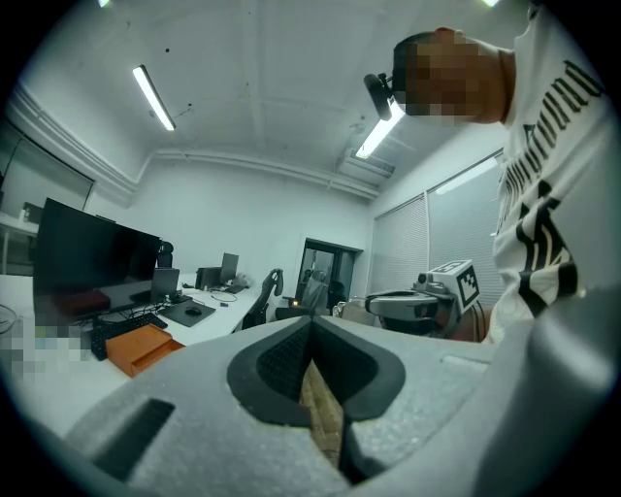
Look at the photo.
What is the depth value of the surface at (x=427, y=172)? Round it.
~154 cm
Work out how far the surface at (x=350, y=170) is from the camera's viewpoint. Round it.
~247 cm
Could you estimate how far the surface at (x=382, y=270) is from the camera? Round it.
~221 cm
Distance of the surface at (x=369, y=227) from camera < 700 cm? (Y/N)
Y
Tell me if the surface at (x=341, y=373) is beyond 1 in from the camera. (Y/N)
Y
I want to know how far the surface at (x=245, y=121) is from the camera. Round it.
~204 cm
